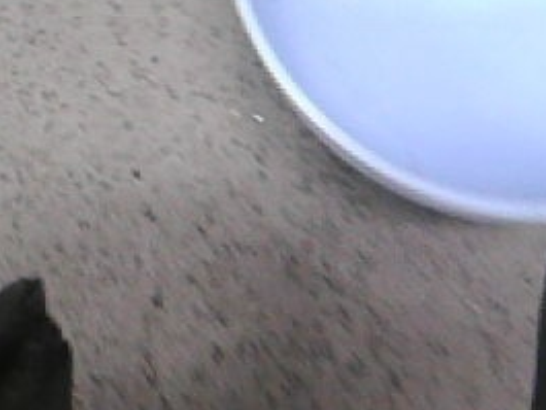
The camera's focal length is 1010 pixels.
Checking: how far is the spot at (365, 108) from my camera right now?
It's about 0.264 metres away.
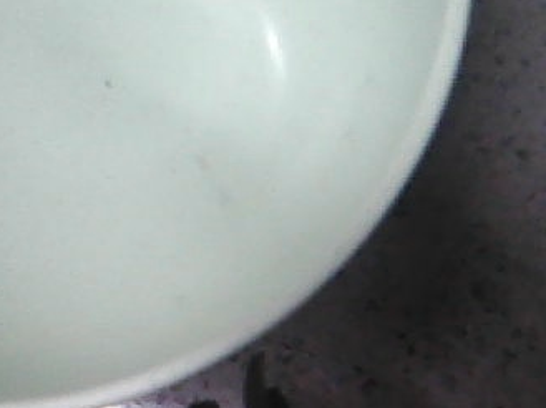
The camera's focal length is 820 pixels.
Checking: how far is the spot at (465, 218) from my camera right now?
It's about 0.164 metres away.
